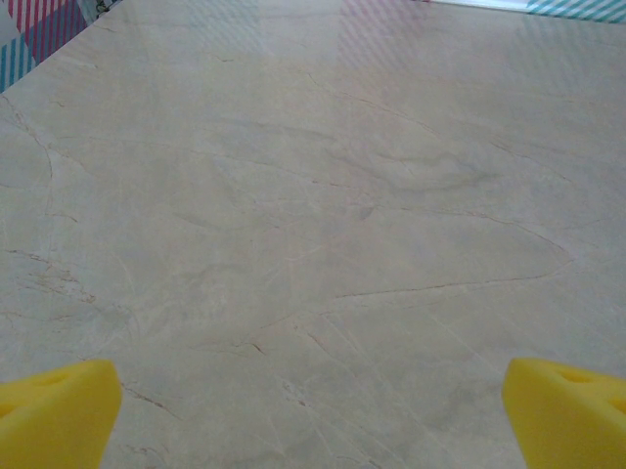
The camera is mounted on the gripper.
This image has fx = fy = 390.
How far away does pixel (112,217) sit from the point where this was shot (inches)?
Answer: 7.7 inches.
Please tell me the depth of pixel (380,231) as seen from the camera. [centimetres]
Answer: I'd say 19.3 centimetres.
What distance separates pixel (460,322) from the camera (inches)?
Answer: I'd say 6.4 inches.
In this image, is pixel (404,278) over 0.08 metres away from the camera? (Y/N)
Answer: Y.
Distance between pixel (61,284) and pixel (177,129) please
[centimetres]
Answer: Roughly 11.6 centimetres in a straight line.
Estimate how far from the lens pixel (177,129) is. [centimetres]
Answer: Close to 24.0 centimetres.
